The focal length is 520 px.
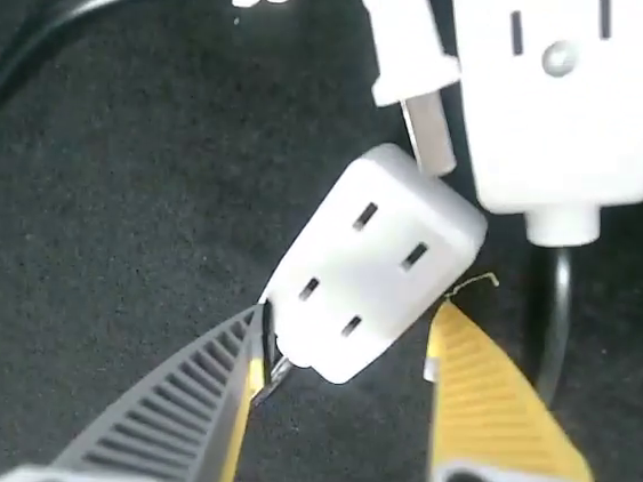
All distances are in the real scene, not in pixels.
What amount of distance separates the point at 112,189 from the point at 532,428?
0.369 ft

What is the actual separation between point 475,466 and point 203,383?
0.163ft

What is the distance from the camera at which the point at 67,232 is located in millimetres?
148

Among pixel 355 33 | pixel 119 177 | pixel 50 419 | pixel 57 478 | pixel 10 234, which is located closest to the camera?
pixel 57 478

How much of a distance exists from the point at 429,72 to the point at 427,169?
2.1 cm

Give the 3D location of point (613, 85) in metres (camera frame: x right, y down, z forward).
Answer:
(0.043, -0.023, 0.079)

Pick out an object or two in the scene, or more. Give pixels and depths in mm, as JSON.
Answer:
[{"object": "loose white plug", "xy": [410, 41], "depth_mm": 88}, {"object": "bigger white outlet block", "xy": [559, 87], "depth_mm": 81}, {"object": "white cube outlet", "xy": [370, 264], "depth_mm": 111}]

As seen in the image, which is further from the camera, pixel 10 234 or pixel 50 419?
pixel 50 419

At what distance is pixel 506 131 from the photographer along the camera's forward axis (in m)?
0.087

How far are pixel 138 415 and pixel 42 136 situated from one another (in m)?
0.089

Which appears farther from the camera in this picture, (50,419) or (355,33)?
(50,419)

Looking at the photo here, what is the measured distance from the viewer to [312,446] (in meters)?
0.148

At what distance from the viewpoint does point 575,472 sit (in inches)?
3.09

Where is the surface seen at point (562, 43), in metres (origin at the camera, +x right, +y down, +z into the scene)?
(0.035, -0.029, 0.079)

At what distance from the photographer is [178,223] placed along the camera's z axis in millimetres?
135

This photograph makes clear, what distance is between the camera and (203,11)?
113 millimetres

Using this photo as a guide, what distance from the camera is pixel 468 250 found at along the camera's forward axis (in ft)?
0.337

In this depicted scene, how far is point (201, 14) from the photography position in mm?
113
